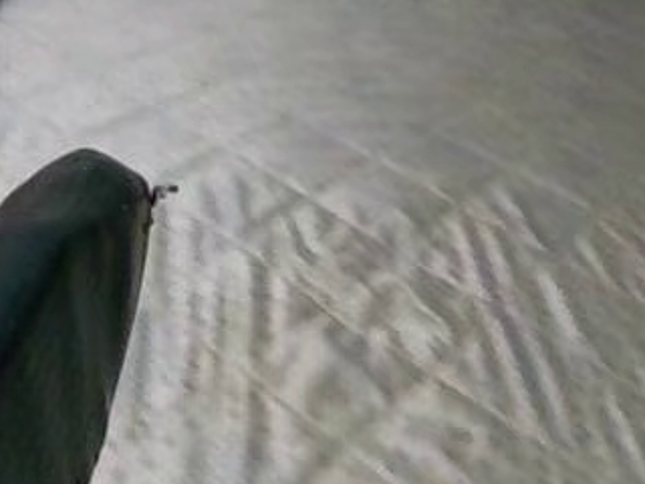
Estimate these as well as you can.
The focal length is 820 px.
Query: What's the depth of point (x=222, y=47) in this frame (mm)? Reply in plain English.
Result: I'd say 920 mm.
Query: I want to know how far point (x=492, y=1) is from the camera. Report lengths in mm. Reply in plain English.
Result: Close to 1159 mm.
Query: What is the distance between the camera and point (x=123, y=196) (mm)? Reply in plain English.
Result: Estimated at 91 mm.
